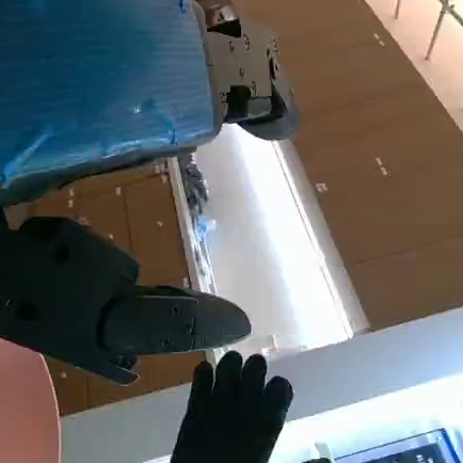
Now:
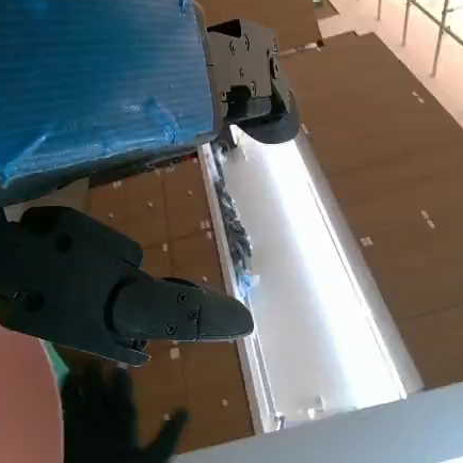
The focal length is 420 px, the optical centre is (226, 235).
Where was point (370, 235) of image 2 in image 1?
[326, 181]
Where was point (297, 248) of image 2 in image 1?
[253, 193]
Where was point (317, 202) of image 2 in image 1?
[275, 147]
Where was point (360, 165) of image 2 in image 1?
[318, 110]
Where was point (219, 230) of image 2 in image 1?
[174, 174]
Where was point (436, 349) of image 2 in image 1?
[383, 291]
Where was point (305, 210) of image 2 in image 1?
[263, 155]
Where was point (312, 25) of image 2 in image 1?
out of view
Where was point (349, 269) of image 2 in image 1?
[304, 215]
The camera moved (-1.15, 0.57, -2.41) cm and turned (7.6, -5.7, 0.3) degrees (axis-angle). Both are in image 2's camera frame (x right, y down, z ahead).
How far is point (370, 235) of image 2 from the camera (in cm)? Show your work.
In image 1: (326, 181)
Lens distortion: small
Without the rotation = (326, 181) rotated by (-7.6, 5.7, -0.3) degrees = (370, 236)
Shift in y = 236 - 235 = 1 px, too small to triangulate
Depth by eye ≈ 218.4 cm
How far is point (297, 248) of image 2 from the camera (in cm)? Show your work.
In image 1: (253, 193)
Lens distortion: small
Without the rotation = (253, 193) rotated by (-7.6, 5.7, -0.3) degrees = (295, 248)
Shift in x = 295 - 297 = -2 px, too small to triangulate
Depth by eye ≈ 246.2 cm
